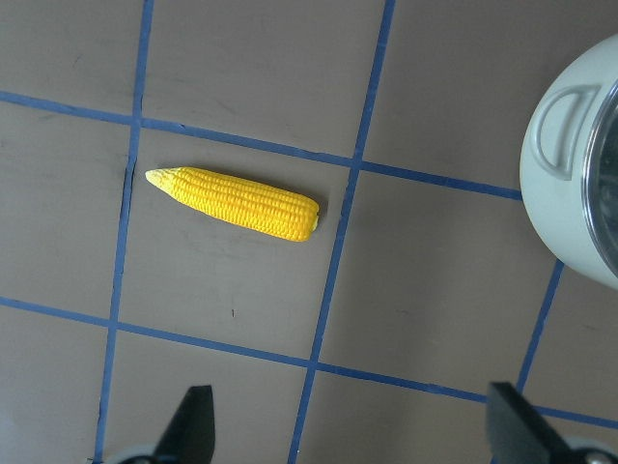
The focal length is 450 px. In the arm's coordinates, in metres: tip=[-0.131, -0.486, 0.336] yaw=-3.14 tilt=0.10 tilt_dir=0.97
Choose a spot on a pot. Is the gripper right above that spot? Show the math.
Pot: at (570, 150)
Where the gripper would land: (339, 229)
Error right in the picture ~ 0.182 m
Error up in the picture ~ 0.085 m
Picture right, in the arm's axes = (cos(yaw), sin(yaw)) = (cos(-3.14), sin(-3.14)) = (-1.000, -0.002)
Picture up, in the arm's axes = (-sin(yaw), cos(yaw)) = (0.002, -1.000)
Move = error right * picture right + error up * picture up = 0.182 * (-1.000, -0.002) + 0.085 * (0.002, -1.000) = (-0.182, -0.085) m
Target = tip + move = (-0.131, -0.486) + (-0.182, -0.085) = (-0.313, -0.571) m
Length of the move = sqrt((-0.182)**2 + (-0.085)**2) = 0.201 m
Lined up (within 0.02 m)? 0.201 >= 0.02, so no
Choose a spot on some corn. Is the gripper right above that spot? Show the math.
Corn: at (258, 207)
Where the gripper would land: (339, 229)
Error right in the picture ~ -0.081 m
Error up in the picture ~ 0.030 m
Picture right, in the arm's axes = (cos(yaw), sin(yaw)) = (cos(-3.14), sin(-3.14)) = (-1.000, -0.002)
Picture up, in the arm's axes = (-sin(yaw), cos(yaw)) = (0.002, -1.000)
Move = error right * picture right + error up * picture up = -0.081 * (-1.000, -0.002) + 0.030 * (0.002, -1.000) = (0.081, -0.030) m
Target = tip + move = (-0.131, -0.486) + (0.081, -0.030) = (-0.050, -0.516) m
Length of the move = sqrt(0.081**2 + (-0.030)**2) = 0.086 m
Lined up (within 0.02 m)? 0.086 >= 0.02, so no
